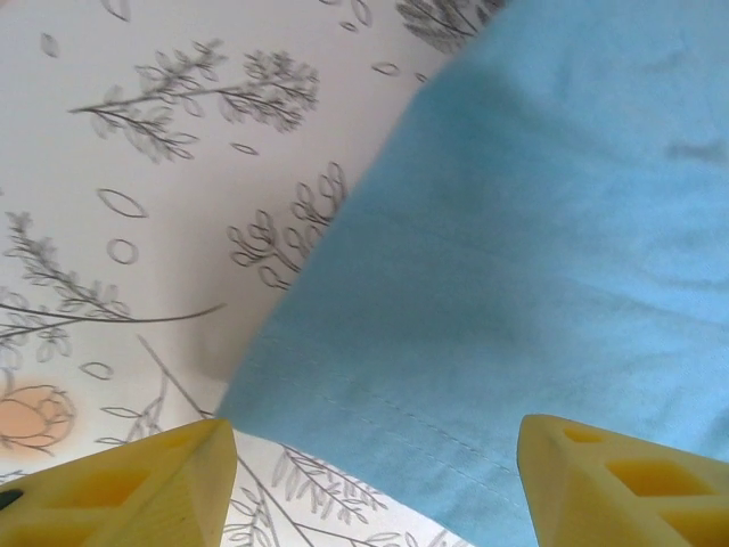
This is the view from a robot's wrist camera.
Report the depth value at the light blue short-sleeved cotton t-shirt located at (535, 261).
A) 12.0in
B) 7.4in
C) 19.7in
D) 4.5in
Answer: D) 4.5in
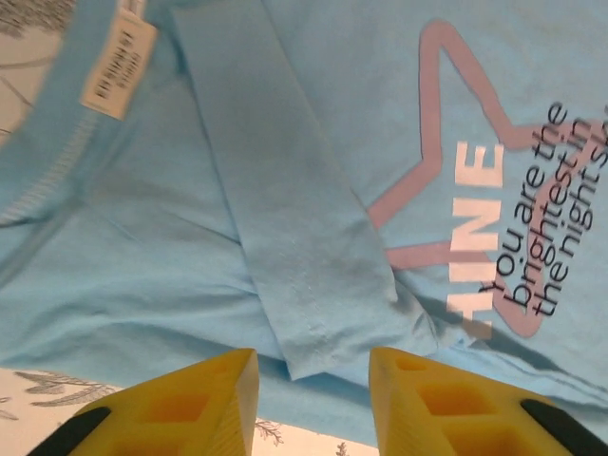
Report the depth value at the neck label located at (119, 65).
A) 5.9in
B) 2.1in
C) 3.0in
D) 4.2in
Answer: A) 5.9in
